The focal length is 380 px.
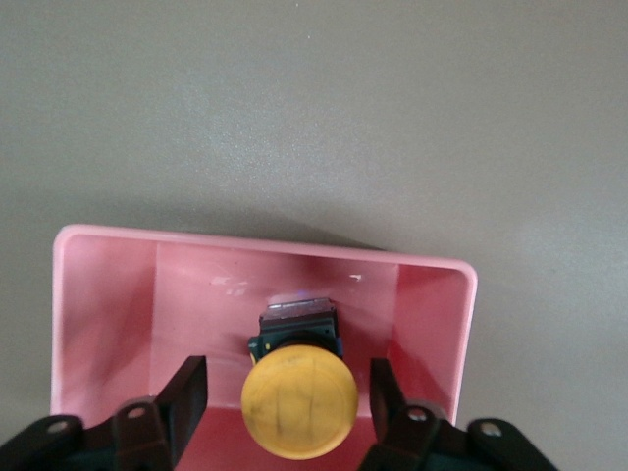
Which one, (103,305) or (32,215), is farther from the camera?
(32,215)

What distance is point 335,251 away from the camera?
0.145 meters

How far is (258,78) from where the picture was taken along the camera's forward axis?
189 mm

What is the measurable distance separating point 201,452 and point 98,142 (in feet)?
0.520

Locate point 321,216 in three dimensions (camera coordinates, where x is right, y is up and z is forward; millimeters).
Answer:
(3, 11, 198)

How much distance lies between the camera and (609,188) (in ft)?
0.667

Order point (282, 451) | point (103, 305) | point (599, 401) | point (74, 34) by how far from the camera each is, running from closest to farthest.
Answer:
point (282, 451)
point (103, 305)
point (74, 34)
point (599, 401)

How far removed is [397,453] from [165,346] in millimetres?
148

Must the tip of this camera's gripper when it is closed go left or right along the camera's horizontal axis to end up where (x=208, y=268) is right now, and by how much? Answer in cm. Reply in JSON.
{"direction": "left", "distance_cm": 4.5}

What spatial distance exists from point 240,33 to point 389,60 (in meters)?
0.075

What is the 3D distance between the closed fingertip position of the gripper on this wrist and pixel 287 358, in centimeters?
4.5

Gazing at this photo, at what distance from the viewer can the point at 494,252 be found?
20.4 centimetres

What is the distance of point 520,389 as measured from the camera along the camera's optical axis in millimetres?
213

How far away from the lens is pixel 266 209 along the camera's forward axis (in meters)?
0.196

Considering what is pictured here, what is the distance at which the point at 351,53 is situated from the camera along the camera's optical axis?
19.0 centimetres

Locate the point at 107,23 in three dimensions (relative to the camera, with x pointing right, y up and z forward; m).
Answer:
(-0.102, 0.104, 0.183)

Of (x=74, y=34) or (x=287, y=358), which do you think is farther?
(x=74, y=34)

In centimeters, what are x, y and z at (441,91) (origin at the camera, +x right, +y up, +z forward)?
(6.4, 7.5, 19.4)

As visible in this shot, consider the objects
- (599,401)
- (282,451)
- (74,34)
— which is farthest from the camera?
(599,401)

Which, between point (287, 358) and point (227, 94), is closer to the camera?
point (287, 358)

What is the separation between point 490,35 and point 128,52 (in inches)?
7.16

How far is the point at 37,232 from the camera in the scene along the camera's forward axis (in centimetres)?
19.2

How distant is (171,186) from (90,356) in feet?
0.286

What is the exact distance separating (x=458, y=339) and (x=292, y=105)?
133 millimetres

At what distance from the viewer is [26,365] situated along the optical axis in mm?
198

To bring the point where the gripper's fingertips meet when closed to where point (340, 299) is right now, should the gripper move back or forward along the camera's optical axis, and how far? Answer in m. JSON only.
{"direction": "forward", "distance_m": 0.038}

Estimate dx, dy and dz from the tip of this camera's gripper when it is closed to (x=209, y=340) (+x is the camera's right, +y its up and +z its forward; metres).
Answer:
(-0.046, 0.005, 0.036)
